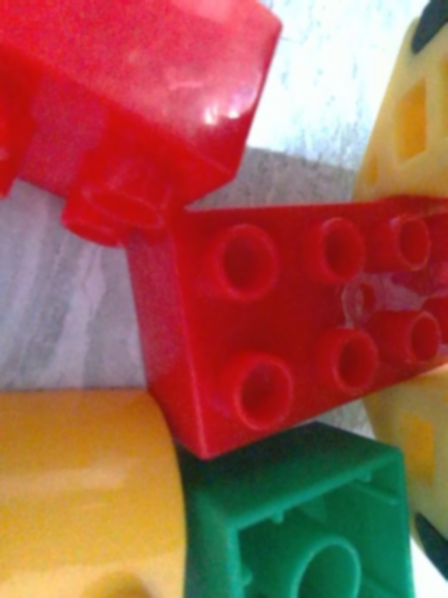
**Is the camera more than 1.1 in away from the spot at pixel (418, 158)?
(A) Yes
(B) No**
A

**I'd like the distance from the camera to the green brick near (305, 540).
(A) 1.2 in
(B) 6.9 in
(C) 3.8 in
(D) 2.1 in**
D

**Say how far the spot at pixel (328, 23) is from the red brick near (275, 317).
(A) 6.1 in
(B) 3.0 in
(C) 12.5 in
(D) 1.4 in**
B

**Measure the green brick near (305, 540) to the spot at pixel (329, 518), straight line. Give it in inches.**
0.6 in

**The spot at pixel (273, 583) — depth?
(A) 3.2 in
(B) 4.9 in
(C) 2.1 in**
C

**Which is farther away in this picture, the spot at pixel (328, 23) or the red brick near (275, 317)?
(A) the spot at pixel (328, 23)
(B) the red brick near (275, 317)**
A

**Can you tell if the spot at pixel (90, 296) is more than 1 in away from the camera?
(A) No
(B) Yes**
B

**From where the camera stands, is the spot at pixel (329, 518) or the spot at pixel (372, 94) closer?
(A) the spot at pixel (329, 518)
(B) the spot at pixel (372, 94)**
A

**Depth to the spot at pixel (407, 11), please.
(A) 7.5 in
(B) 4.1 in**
B

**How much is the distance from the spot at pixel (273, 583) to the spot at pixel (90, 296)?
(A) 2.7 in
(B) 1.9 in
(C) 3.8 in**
B

